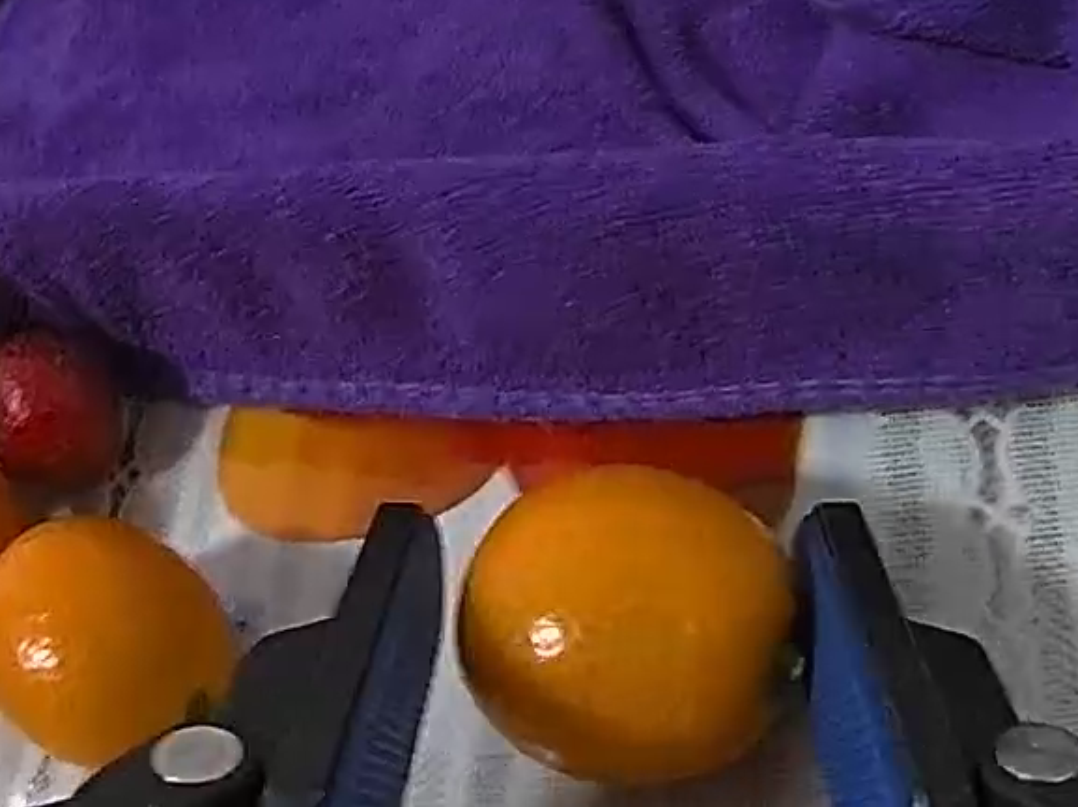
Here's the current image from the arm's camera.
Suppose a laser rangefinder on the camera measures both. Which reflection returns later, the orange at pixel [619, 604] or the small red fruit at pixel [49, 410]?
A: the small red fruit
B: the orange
A
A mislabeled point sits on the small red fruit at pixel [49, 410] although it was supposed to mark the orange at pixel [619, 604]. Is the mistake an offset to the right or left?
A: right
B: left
B
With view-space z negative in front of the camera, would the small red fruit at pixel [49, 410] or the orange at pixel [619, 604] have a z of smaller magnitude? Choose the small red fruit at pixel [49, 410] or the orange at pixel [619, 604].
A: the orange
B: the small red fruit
A
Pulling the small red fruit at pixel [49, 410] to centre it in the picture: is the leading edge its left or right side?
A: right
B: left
A
